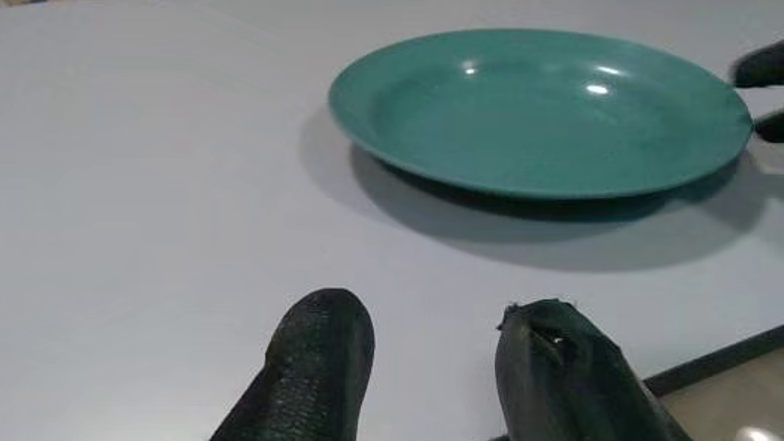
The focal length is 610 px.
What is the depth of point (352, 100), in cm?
33.2
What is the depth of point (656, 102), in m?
0.355
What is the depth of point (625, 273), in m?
0.254
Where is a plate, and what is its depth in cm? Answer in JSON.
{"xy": [568, 127], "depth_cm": 35.2}
